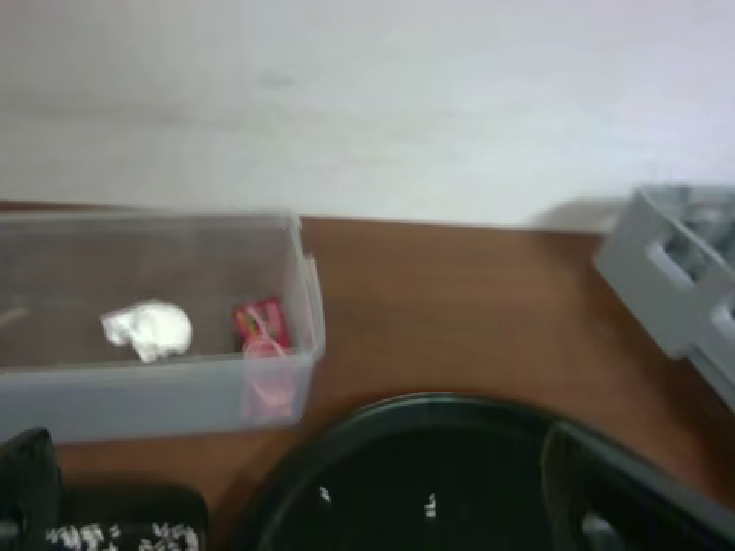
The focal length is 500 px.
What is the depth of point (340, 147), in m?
0.587
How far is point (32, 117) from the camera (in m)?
0.569
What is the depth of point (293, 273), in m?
0.453
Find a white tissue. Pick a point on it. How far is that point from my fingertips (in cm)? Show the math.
Where the fingertips would meet: at (298, 452), depth ~ 9.5 cm
White tissue: at (150, 326), depth ~ 42.7 cm
Forward = object depth - fingertip depth = 42.7 - 9.5 = 33.2 cm
Right of the fingertips ~ -13.0 cm
Down from the fingertips ~ 0.9 cm
Distance = sqrt(forward**2 + right**2 + down**2) = sqrt(33.2**2 + (-13.0)**2 + 0.9**2) = 35.7 cm
